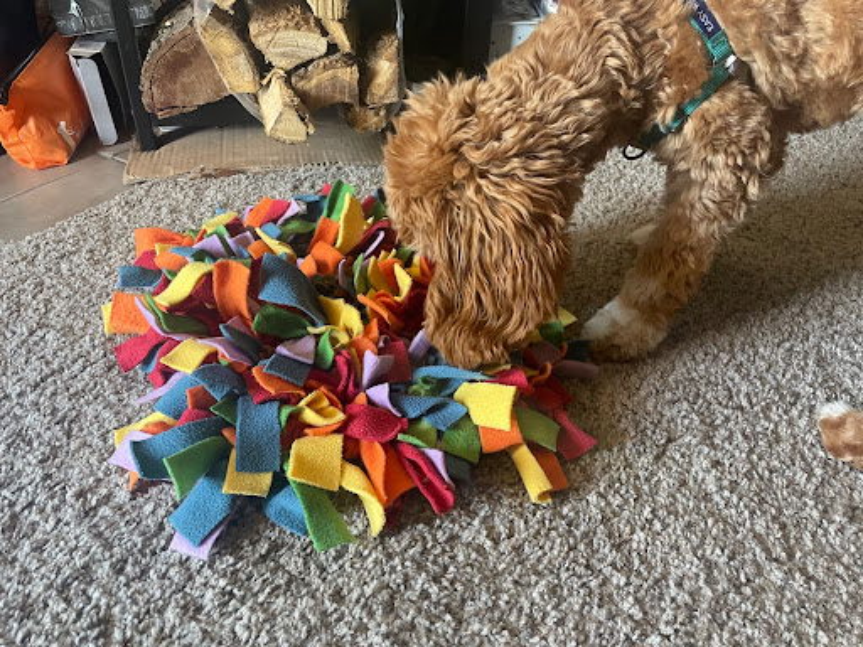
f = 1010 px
Question: Let me know whether the snuffle mat is farther from the camera than 2000 mm.
Answer: No

Question: Camera-to-log located at x=231, y=51 range (millimetres)? Reply in plain English.
Answer: Maybe 1220 mm.

Question: Need depth of the blue fleece strip located at x=171, y=445 from the camera. (in millimetres) Reply in plain English.
Answer: 822 mm, roughly.

Question: Depth estimate for the spot at pixel x=449, y=511, please. (in millimetres) Reply in plain English.
Answer: Depth: 838 mm.

Question: So which is further, the spot at pixel x=568, y=154 or the spot at pixel x=823, y=177? Reply in plain English.
Answer: The spot at pixel x=823, y=177 is further.

Question: At what distance from the camera does the spot at pixel x=155, y=189 appear (millimetres)? Reply in plain English.
Answer: The depth is 1252 mm.

